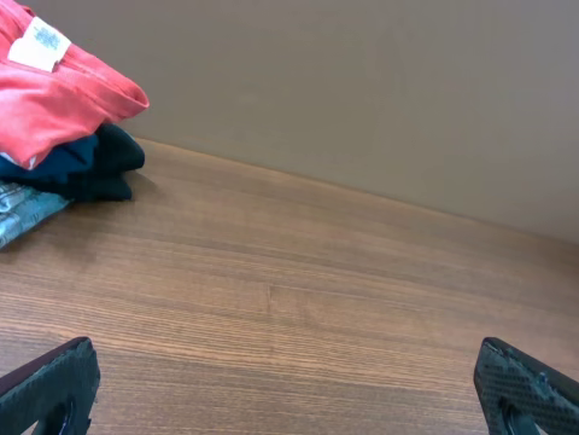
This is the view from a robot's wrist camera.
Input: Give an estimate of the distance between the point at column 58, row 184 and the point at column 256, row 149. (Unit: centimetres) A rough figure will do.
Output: ~30 centimeters
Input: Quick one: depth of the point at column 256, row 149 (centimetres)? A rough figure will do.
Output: ~60 centimeters
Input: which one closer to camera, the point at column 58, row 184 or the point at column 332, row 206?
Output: The point at column 58, row 184
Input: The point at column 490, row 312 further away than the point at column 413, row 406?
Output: Yes
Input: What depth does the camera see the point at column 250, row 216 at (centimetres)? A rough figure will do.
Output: ~49 centimeters
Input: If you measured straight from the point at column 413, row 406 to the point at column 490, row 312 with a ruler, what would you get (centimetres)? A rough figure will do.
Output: ~21 centimeters
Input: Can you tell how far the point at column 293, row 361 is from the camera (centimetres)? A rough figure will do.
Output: ~32 centimeters
